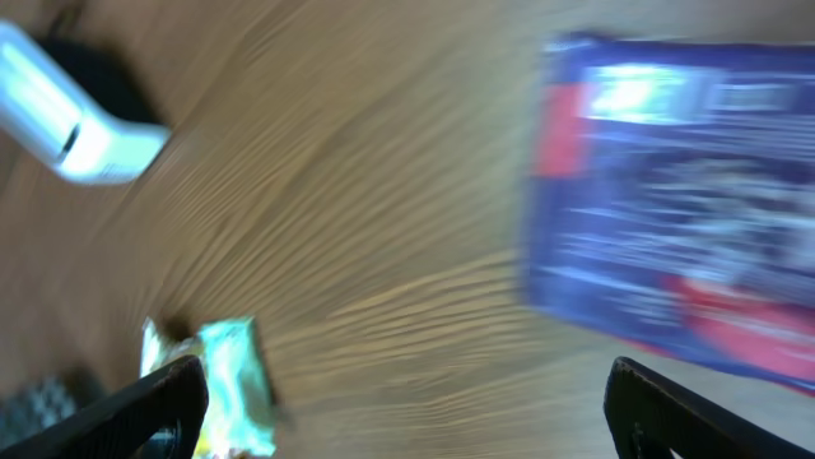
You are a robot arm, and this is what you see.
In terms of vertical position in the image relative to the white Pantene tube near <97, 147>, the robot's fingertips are further down.
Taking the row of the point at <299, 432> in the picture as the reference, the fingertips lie above it.
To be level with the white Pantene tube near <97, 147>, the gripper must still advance 27.4 cm.
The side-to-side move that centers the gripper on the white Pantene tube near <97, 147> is 26.4 cm left.
